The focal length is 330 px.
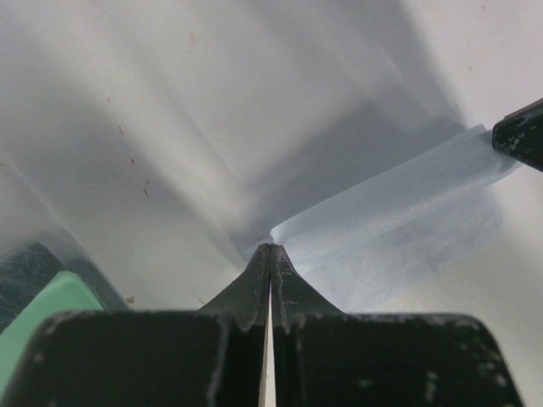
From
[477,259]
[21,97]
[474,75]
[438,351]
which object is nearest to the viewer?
[438,351]

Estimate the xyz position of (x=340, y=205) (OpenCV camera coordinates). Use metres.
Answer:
(0.033, 0.000, 0.167)

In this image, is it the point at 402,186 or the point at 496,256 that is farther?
the point at 496,256

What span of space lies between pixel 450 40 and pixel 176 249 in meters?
0.178

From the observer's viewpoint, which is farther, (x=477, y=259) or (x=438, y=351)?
(x=477, y=259)

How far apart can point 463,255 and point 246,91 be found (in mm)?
155

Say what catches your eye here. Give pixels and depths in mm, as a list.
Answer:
- cloth (399, 213): 175 mm

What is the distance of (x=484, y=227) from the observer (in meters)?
0.192

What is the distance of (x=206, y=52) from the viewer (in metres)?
0.155

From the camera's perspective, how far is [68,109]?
150 mm

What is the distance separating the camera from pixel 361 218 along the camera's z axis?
0.559 feet

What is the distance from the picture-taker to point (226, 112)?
161 millimetres

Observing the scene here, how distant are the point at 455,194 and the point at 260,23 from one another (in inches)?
5.17

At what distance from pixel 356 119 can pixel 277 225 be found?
0.069 metres

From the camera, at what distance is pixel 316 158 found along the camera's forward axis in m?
0.171

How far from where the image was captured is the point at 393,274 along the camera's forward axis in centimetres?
18.9

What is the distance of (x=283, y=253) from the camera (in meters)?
0.130

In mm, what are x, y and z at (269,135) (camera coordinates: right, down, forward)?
(-3, -35, 165)
